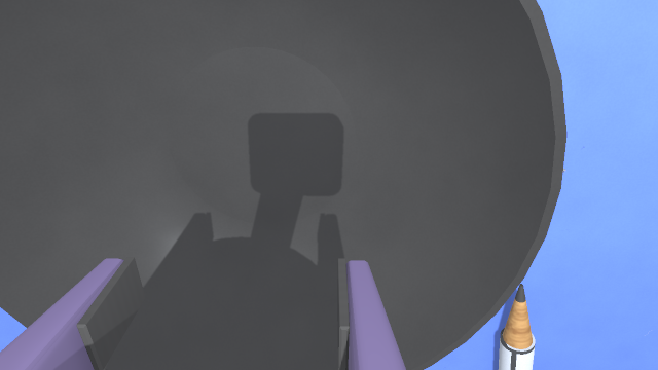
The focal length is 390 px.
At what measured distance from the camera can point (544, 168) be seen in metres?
0.115

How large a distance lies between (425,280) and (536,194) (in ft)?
0.200

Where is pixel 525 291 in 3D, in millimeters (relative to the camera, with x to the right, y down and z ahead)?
(105, 57, 209)

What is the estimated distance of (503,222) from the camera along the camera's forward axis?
0.136 metres

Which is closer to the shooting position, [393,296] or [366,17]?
[366,17]

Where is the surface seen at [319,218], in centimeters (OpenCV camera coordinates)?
(-0.5, 1.6, 18.4)

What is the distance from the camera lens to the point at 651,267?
0.200 meters

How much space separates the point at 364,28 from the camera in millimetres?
138

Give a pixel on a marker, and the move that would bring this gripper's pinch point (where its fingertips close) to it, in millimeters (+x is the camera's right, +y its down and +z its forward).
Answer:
(517,337), offset (119, 58, 114)

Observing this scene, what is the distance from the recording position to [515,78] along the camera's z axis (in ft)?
0.369

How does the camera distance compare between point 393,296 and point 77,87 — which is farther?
point 393,296

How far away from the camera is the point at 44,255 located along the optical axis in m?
0.153

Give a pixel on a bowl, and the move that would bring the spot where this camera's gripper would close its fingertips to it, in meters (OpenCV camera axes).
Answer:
[277,167], offset (-0.002, -0.029, 0.082)

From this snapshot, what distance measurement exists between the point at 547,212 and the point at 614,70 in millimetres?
79

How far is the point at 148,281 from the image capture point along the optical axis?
0.580 ft

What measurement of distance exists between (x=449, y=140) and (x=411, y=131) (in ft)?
0.053

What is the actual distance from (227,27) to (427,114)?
0.081 metres

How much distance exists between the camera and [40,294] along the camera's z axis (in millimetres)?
150

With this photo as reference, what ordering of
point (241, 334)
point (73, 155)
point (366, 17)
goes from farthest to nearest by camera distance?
point (241, 334), point (73, 155), point (366, 17)
